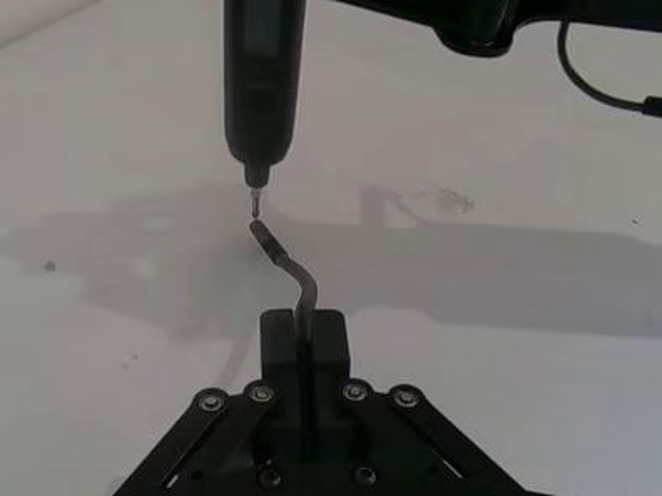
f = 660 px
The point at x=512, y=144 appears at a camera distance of 37 cm.
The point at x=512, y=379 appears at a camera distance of 25 cm.
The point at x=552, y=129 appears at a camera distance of 38 cm.
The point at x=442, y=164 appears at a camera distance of 35 cm.
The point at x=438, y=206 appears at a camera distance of 33 cm.
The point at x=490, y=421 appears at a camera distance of 24 cm.
